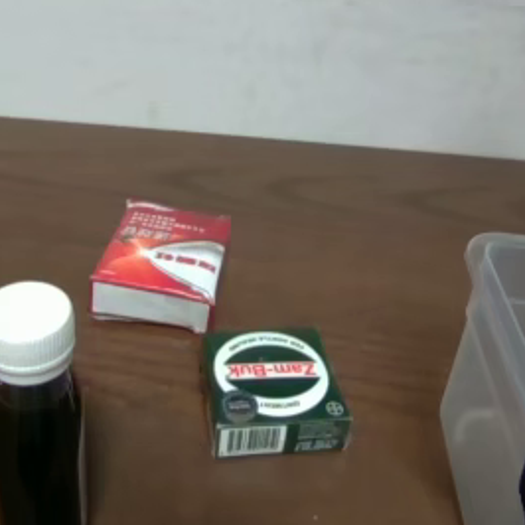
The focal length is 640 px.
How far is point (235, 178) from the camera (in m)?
0.54
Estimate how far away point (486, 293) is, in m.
0.26
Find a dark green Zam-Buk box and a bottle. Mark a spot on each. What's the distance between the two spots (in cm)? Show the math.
Dark green Zam-Buk box: pixel (275, 401), depth ≈ 29.5 cm
Bottle: pixel (34, 419), depth ≈ 20.7 cm
Difference in the image plane ≈ 8.9 cm
Depth difference = 29.5 - 20.7 = 8.8 cm
Straight-line distance = √(difference in the image plane² + depth difference²) = √(8.9² + 8.8²) = 12.5 cm
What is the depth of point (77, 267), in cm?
41.7
